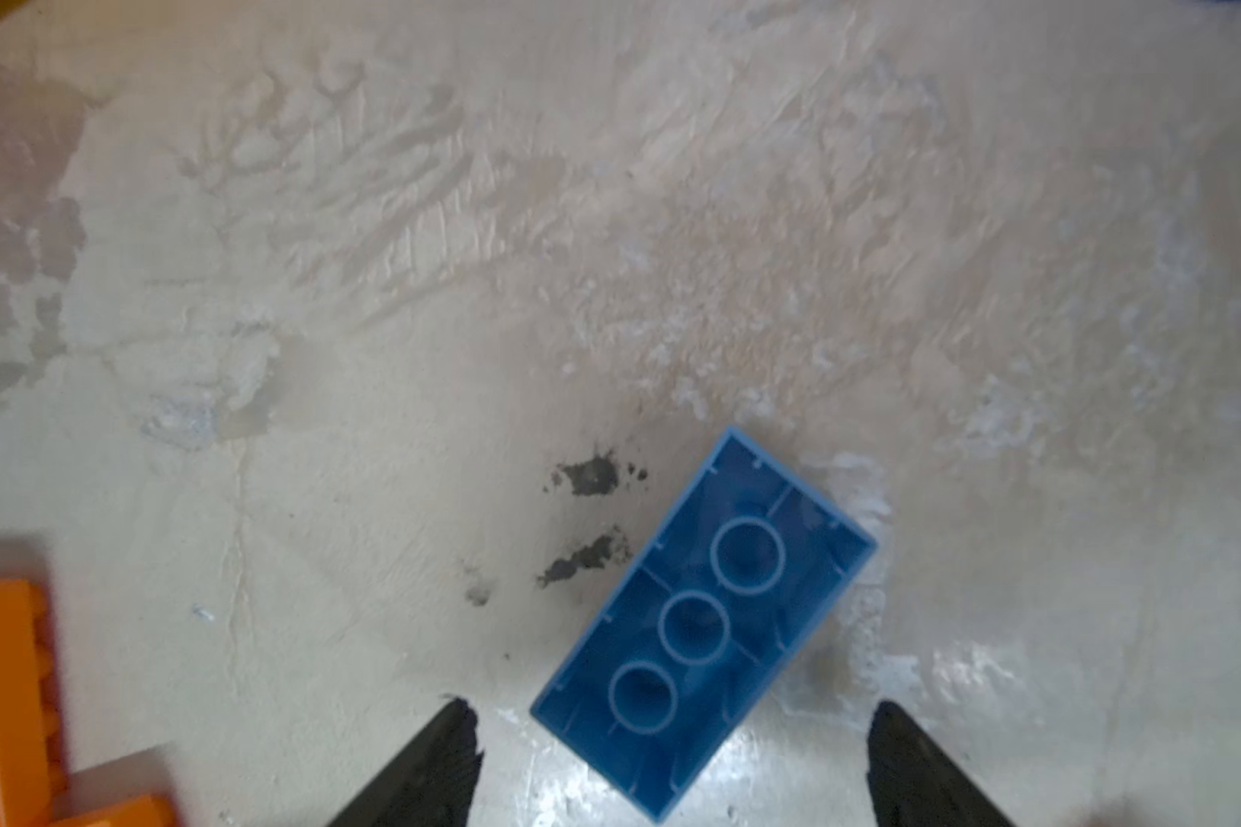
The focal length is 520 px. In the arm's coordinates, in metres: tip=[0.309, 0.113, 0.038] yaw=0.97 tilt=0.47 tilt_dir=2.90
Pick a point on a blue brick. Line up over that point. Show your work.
Blue brick: at (702, 626)
Spot straight below the gripper: (673, 720)
Offset right in the image: about 0.005 m
Offset up in the image: about 0.017 m
Image right, in the arm's axes = (cos(yaw), sin(yaw)) = (cos(0.97), sin(0.97)) = (0.565, 0.825)
Image up, in the arm's axes = (-sin(yaw), cos(yaw)) = (-0.825, 0.565)
Move = offset right * image right + offset up * image up = 0.005 * (0.565, 0.825) + 0.017 * (-0.825, 0.565) = (-0.011, 0.014) m
Goal = tip + move = (0.309, 0.113) + (-0.011, 0.014) = (0.298, 0.127) m
Distance to move = sqrt((-0.011)^2 + 0.014^2) = 0.018 m
Already lined up (within 0.02 m)? 0.018 < 0.02, so yes
